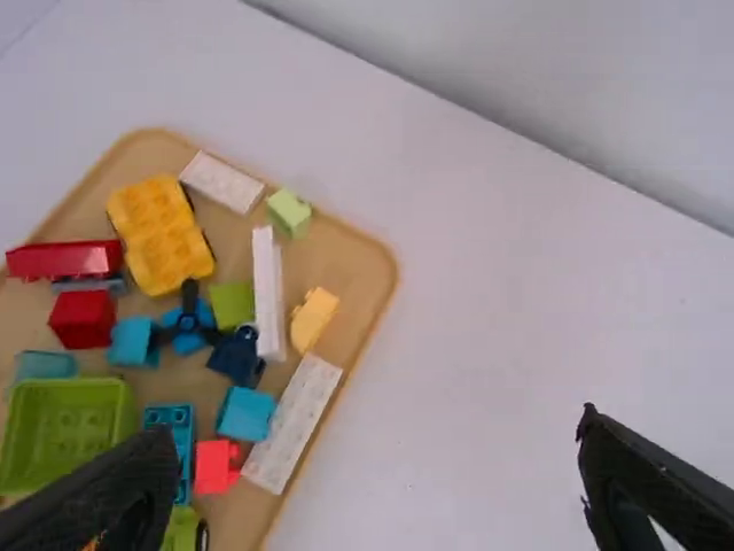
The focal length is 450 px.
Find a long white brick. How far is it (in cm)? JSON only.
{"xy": [295, 424], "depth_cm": 32.1}
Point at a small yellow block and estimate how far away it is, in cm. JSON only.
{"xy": [312, 318], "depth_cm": 32.8}
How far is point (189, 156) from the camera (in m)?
0.389
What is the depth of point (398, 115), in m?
0.444
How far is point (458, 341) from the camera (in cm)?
37.4
